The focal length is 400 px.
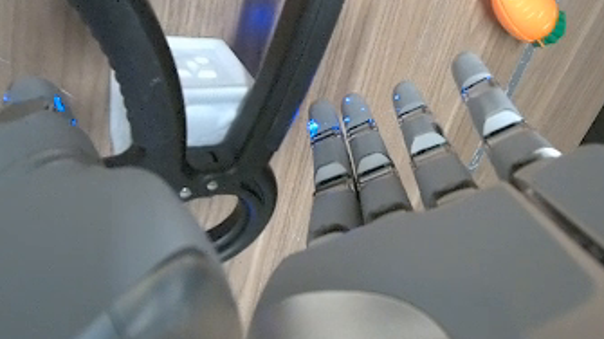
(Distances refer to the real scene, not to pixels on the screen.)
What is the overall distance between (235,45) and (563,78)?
15.85 inches

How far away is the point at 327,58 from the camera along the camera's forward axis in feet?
0.84

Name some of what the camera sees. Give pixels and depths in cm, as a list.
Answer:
- black grip strengthener (289,31): 15.2 cm
- orange toy carrot (527,8): 28.0 cm
- small white cube (204,74): 18.3 cm

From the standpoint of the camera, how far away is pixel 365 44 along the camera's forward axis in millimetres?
266

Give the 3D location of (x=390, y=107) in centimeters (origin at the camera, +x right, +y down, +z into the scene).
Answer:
(7.2, -4.7, 31.6)

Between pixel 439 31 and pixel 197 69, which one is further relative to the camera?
pixel 439 31

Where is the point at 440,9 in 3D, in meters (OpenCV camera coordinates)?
(0.104, -0.109, 0.281)

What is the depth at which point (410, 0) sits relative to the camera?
0.862 feet

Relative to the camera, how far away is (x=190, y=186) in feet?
0.56

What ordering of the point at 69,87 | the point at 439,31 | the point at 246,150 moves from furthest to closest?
the point at 439,31, the point at 69,87, the point at 246,150

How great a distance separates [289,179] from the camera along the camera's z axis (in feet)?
1.00

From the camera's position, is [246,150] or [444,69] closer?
[246,150]

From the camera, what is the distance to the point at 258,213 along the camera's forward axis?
0.20 meters

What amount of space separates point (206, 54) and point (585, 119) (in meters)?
0.56

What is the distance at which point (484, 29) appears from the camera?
0.32 meters

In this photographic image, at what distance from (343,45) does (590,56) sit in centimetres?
36.4

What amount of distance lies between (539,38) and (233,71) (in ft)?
0.86

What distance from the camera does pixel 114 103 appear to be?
202 millimetres
